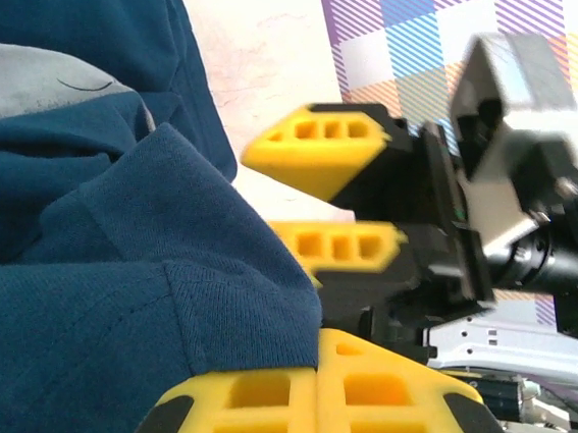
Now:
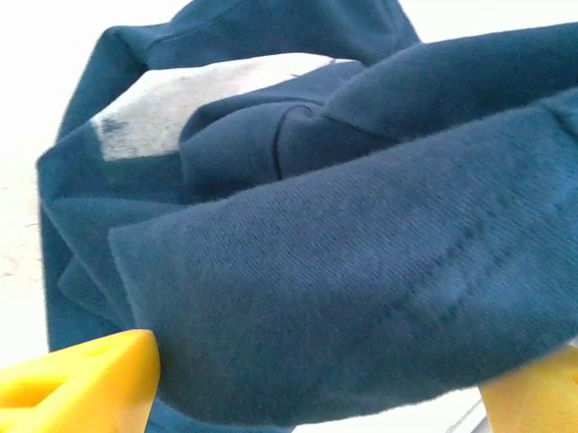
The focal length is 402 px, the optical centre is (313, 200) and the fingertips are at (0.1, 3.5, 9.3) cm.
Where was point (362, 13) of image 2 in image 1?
[150, 30]
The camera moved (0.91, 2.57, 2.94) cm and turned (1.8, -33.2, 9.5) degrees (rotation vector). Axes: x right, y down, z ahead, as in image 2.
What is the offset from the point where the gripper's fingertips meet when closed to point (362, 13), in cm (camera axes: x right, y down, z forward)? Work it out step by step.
Same point in image 1: (150, 30)
Lens distortion: small
Without the rotation = (150, 30) rotated by (-1.8, 33.2, -9.5) degrees = (369, 64)
Parallax in y = 64 − 13 = 51 px
Pixels from centre = 64 − 200 = -136 px
Depth = (focal length × move down − pixels from centre × move ahead) ÷ parallax = (402 × 2.57 − (-136) × 2.94) ÷ 51 = (1033.14 − (-399.84)) ÷ 51 = 1432.98 ÷ 51 = 28.1 cm
Right of the camera = (x − centre x) × depth ÷ focal length = (362 − 313) × 28.1 ÷ 402 = 3.4 cm
Down from the camera = (y − centre y) × depth ÷ focal length = (13 − 200) × 28.1 ÷ 402 = -13.1 cm
From the fingertips = (right, down, depth) − fingertips = (3.4, -13.1, 28.1) − (0.1, 3.5, 9.3) = (3.3, -16.6, 18.8) cm
Would closing now pinch that exact spot? no
